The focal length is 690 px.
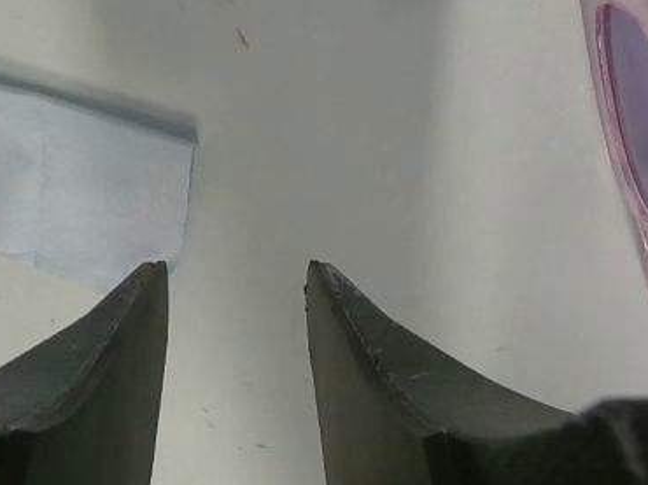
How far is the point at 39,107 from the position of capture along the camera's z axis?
203 millimetres

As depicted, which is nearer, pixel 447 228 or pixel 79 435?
pixel 79 435

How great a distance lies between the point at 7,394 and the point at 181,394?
0.612ft

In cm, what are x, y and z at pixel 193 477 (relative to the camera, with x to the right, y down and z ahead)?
(-5.4, 9.5, 28.0)

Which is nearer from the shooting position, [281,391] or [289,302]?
[289,302]

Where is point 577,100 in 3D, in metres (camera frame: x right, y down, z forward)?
(0.061, -0.035, 0.172)

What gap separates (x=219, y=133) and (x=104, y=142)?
3.8 cm

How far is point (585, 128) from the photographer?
175 mm

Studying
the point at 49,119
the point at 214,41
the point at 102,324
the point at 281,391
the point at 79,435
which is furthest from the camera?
the point at 281,391

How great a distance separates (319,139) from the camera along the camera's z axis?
0.191m

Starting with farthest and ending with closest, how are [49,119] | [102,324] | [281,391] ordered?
[281,391], [49,119], [102,324]

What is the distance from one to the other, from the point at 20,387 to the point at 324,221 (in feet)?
0.438

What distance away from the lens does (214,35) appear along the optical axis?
181 millimetres

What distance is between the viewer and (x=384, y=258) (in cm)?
20.7

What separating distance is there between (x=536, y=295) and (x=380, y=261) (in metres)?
0.044

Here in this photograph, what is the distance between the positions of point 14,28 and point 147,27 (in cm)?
4.4

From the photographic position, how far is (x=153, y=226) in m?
0.217

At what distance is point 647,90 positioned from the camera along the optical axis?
0.159 metres

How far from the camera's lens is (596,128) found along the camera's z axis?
0.175m

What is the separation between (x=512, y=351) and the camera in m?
0.215

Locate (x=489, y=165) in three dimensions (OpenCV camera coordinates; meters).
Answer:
(0.043, -0.021, 0.185)

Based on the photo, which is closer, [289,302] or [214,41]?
[214,41]

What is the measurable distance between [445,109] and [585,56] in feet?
0.113
